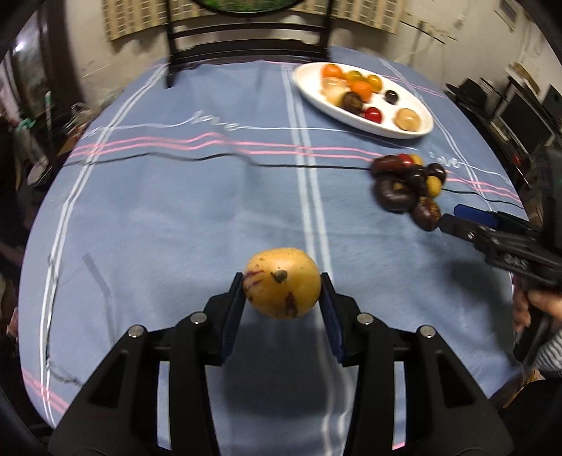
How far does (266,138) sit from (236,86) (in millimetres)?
157

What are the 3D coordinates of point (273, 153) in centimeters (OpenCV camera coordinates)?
(-0.9, -8.1, 24.2)

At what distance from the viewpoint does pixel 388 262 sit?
18.5 centimetres

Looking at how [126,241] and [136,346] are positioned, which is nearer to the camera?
[136,346]

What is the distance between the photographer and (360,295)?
0.166m

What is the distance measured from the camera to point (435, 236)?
0.664 feet

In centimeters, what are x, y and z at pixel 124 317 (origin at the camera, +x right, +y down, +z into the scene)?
(-13.4, 8.1, 13.6)

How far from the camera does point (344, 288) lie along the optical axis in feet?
0.554

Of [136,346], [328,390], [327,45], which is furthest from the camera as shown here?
[327,45]

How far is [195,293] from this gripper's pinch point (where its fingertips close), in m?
0.076

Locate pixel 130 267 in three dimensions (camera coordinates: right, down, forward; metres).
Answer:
(-0.136, 0.040, 0.159)

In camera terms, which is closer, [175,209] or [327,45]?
[175,209]

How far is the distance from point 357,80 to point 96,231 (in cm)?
44.7

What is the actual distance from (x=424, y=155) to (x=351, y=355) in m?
0.330

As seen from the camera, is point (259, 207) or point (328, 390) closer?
point (328, 390)

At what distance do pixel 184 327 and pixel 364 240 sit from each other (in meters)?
0.175

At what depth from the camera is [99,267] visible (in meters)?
0.153

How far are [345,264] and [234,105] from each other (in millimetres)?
270

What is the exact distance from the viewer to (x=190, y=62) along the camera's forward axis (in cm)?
36.1

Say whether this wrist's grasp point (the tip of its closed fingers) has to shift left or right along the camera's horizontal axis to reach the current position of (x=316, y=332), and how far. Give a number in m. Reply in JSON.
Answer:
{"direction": "right", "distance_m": 0.028}

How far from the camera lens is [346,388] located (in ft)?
0.396

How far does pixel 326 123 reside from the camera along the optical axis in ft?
0.916

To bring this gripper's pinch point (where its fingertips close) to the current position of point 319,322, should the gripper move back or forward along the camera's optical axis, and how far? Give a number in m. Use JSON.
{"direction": "forward", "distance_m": 0.022}

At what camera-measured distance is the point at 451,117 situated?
35.1 centimetres

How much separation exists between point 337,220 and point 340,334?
146mm

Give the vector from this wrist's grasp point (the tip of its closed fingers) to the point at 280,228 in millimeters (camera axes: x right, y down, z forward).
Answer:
(0, -29, 63)

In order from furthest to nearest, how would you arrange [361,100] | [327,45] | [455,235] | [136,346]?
[327,45] > [361,100] > [455,235] > [136,346]
